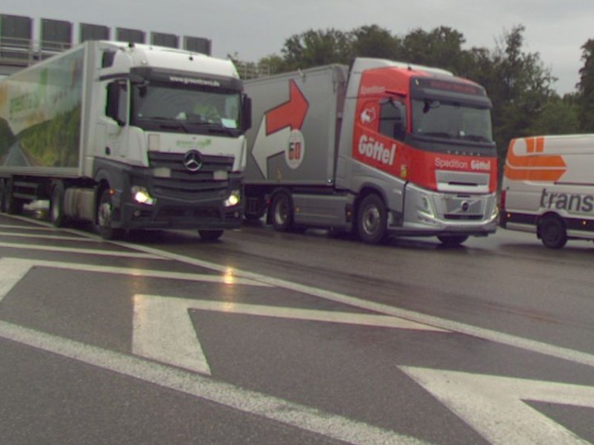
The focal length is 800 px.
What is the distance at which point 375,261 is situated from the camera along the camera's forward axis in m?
12.0

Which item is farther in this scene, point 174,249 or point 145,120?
point 145,120

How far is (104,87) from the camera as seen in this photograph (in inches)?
647

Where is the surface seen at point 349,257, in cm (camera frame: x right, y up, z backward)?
(82, -52, -1242)

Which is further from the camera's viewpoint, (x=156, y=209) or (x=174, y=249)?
(x=156, y=209)

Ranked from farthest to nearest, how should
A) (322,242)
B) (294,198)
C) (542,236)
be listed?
(294,198), (542,236), (322,242)

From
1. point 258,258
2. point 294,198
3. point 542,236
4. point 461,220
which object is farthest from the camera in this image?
point 294,198

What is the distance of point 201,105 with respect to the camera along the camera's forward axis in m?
16.9

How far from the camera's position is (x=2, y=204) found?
2464 cm

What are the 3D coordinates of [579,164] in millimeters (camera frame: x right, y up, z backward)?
(6169, 1189, -16855)

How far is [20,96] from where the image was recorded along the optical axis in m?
22.8

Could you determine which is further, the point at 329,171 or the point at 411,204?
the point at 329,171

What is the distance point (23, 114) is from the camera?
2251 cm

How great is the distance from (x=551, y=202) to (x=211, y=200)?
24.4 ft

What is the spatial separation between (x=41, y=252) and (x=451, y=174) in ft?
26.1

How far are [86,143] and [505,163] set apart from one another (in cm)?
951

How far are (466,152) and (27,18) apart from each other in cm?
3183

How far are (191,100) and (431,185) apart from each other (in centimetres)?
524

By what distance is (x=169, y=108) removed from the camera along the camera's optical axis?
699 inches

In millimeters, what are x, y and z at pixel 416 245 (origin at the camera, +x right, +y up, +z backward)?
(2242, -431, -14922)

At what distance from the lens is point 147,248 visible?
13300mm

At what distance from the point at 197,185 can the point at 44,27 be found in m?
30.0

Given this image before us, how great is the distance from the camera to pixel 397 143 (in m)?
16.0
